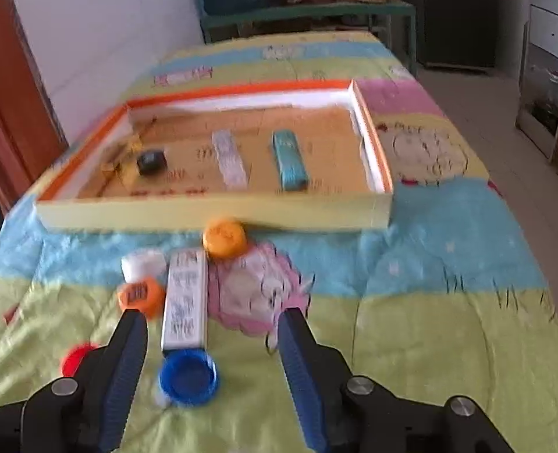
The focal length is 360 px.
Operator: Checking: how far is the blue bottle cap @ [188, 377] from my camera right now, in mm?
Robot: About 173 mm.
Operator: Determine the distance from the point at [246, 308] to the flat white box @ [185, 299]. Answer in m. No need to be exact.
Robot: About 0.04 m.
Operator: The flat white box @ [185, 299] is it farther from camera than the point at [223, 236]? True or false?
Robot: False.
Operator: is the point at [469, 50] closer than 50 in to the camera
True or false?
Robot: False.
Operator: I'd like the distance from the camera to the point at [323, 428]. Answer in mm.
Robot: About 70 mm.
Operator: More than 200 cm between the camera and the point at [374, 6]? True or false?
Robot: False.
